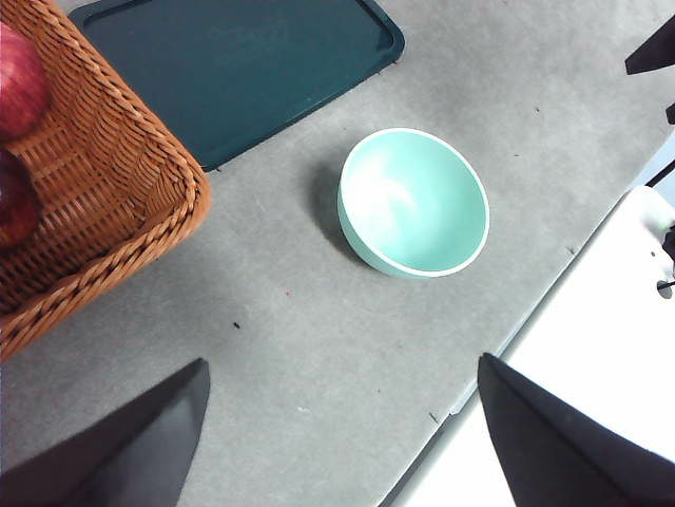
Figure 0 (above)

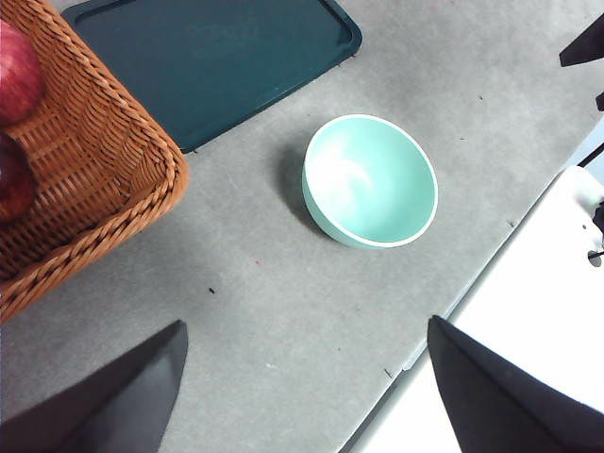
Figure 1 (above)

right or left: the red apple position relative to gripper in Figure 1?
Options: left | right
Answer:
left
